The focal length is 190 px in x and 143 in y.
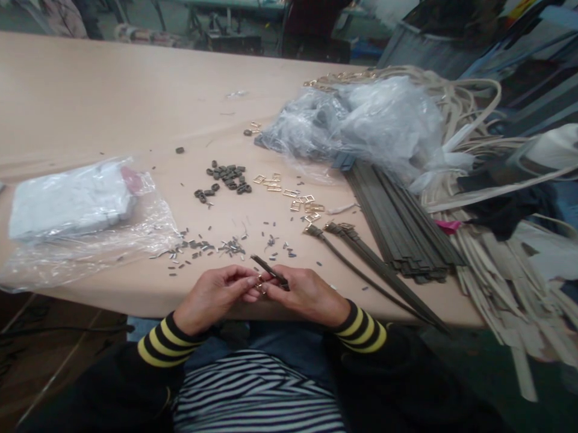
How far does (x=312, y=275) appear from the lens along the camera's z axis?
0.239 meters

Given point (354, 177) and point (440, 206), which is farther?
point (354, 177)

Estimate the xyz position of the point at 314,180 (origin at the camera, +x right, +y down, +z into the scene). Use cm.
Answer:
(5.2, -10.4, 43.6)

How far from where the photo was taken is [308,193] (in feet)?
1.378

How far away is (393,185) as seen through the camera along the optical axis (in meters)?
0.433

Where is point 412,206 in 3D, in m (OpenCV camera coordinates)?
(0.224, -0.023, 0.405)

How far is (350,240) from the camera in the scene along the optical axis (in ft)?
1.174

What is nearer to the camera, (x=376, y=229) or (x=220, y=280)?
(x=220, y=280)

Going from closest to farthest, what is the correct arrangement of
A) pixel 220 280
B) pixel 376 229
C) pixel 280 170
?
pixel 220 280 < pixel 376 229 < pixel 280 170

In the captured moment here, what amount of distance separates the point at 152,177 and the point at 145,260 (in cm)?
23.0

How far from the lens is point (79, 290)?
0.738ft

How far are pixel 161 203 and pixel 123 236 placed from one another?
0.100 metres

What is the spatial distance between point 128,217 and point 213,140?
0.320m

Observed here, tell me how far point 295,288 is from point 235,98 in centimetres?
74.1

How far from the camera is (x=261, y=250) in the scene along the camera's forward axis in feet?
1.041

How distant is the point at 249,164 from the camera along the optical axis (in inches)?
16.93

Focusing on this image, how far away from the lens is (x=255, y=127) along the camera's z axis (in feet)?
1.716

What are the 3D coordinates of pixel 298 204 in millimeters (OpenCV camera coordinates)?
(17, -31, 391)

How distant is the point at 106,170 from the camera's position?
0.957ft

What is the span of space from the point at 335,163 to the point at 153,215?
0.402 metres

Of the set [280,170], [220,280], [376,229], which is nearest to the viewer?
[220,280]

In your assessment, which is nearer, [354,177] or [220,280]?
[220,280]

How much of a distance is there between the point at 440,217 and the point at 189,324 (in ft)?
1.482
